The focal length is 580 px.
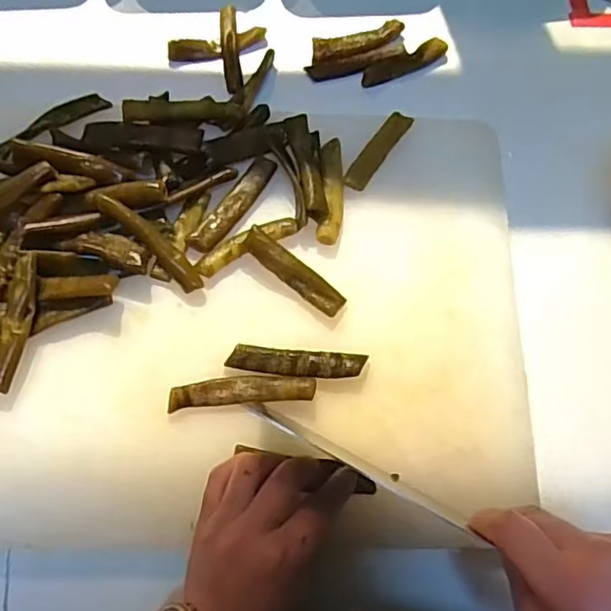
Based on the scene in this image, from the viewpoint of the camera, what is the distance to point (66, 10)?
515mm

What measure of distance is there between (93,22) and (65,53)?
0.125 ft

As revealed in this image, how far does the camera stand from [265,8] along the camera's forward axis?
20.81 inches

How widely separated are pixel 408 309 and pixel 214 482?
7.22 inches

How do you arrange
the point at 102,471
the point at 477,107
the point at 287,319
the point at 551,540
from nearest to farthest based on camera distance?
the point at 551,540, the point at 102,471, the point at 287,319, the point at 477,107

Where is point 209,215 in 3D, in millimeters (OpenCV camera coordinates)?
(-71, -67, 430)

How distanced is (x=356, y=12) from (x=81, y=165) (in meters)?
0.29

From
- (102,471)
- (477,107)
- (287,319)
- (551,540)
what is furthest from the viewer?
(477,107)

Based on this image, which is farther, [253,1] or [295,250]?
[253,1]

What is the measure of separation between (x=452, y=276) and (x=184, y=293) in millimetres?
199

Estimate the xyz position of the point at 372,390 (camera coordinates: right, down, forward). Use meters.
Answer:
(0.046, 0.059, 0.404)

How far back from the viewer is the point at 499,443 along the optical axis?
1.310 feet

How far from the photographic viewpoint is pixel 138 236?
1.339 ft

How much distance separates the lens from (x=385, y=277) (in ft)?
1.43

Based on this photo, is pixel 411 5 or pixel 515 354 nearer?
pixel 515 354

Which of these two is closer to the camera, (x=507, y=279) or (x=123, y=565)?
(x=123, y=565)

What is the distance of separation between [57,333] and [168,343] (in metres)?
0.07

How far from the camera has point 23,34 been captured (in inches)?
19.98

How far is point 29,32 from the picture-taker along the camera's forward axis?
20.01 inches

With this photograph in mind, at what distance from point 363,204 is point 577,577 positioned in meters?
0.29

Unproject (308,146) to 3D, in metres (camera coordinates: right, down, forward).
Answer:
(0.002, -0.122, 0.447)

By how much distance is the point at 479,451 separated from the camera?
39.7cm

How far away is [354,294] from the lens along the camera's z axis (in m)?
0.43
